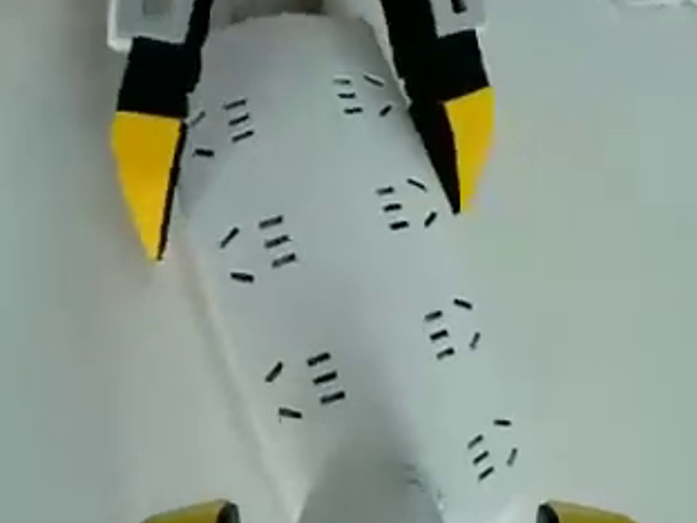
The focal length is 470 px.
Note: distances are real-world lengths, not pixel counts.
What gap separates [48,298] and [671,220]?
12.36 inches

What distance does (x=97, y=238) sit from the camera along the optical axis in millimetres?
163

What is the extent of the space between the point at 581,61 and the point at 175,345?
0.854 feet

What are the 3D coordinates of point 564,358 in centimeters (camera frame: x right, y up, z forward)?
(9.7, -4.3, 19.4)

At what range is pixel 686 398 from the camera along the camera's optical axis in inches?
8.21

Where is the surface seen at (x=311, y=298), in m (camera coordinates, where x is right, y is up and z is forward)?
(-0.011, -0.011, 0.146)

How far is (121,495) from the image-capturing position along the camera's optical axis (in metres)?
0.145

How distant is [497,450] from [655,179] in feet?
0.631

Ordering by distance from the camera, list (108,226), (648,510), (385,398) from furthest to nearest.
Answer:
(648,510)
(108,226)
(385,398)

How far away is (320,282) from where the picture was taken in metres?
0.147

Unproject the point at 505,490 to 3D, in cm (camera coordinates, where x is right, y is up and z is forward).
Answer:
(5.5, -8.0, 14.6)

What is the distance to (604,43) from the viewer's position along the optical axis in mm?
249

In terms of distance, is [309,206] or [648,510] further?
[648,510]

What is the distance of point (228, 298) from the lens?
147mm

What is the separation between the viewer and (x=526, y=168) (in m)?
0.210

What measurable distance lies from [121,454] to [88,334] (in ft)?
0.150

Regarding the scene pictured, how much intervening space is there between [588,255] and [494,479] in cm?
12.1

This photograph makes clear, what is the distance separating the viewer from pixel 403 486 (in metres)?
0.126

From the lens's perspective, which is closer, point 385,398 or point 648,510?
point 385,398

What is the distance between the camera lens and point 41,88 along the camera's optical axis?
169 millimetres

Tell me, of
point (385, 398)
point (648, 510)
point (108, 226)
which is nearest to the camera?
point (385, 398)

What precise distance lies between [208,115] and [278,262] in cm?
5.8
